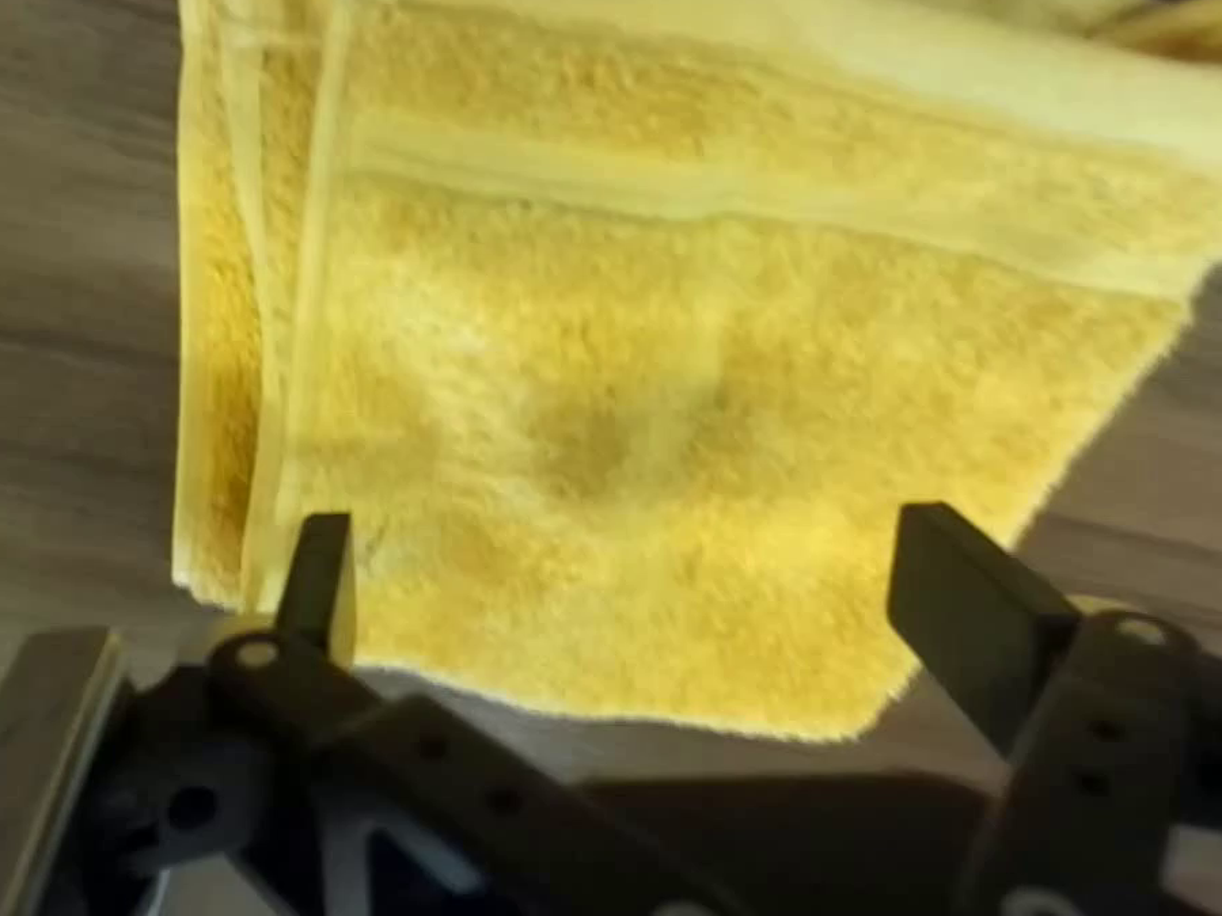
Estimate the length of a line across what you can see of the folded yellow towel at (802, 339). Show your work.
Physical size ≈ 18.1 cm
Edge pixels: (181, 335), (1176, 342)
Apparent size = √((1176 − 181)² + (342 − 335)²) = 995 px
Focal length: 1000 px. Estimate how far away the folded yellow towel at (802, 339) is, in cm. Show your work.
Depth = focal length × physical size ÷ apparent size = 1000 × 18.1 ÷ 995 = 18.2 cm
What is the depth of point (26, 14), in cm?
16.4
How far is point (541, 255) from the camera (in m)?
0.166
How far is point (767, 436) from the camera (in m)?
0.193
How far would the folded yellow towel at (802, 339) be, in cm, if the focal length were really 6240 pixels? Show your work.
Depth = focal length × physical size ÷ apparent size = 6240 × 18.1 ÷ 995 = 113.5 cm
